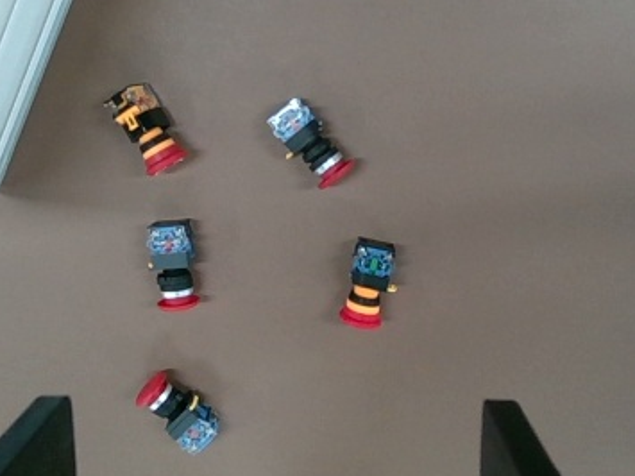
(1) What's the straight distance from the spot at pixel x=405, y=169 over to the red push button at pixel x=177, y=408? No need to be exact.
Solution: 306 millimeters
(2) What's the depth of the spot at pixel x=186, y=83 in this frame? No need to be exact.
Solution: 599 millimeters
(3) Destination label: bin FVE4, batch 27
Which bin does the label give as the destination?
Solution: Bin FVE4
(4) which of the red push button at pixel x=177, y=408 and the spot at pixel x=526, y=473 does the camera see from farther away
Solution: the red push button at pixel x=177, y=408
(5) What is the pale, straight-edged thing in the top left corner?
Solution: Part of a light-coloured panel or box
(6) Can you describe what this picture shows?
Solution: Five red-capped push-button switches lie scattered on a plain brownish-grey surface, with two dark gripper fingers at the bottom and the edge of a pale object in the top left corner.
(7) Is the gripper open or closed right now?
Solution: The gripper is open, with its two dark fingers set wide apart.
